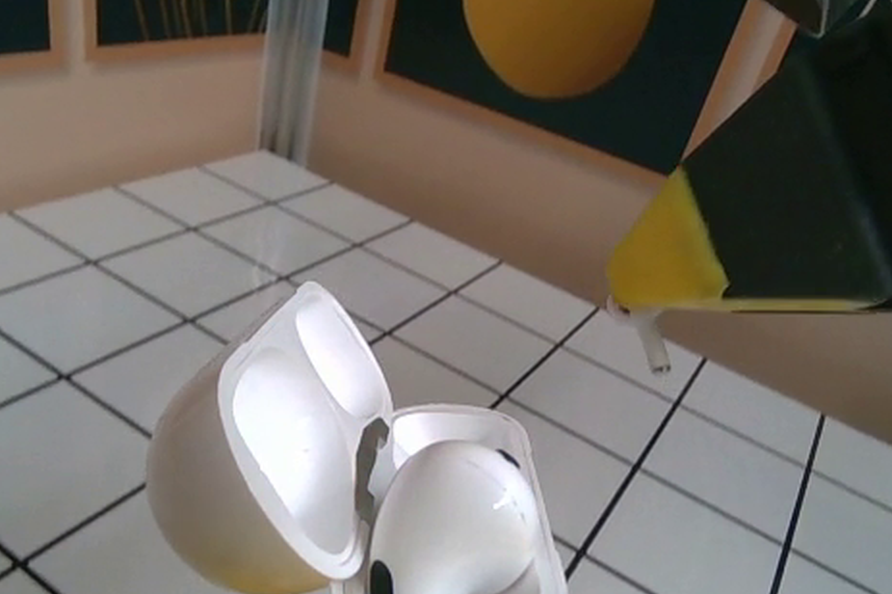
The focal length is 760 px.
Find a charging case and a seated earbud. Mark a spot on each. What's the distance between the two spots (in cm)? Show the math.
Charging case: pixel (280, 448), depth ≈ 6.6 cm
Seated earbud: pixel (455, 529), depth ≈ 6.5 cm
Gap across the image ≈ 1.7 cm
Depth gap = 6.6 - 6.5 = 0.1 cm
Distance = sqrt(gap across the image^2 + depth gap^2) = sqrt(1.7^2 + 0.1^2) = 1.7 cm
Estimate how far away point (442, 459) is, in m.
0.07
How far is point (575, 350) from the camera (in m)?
0.61
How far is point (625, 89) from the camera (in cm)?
65.7
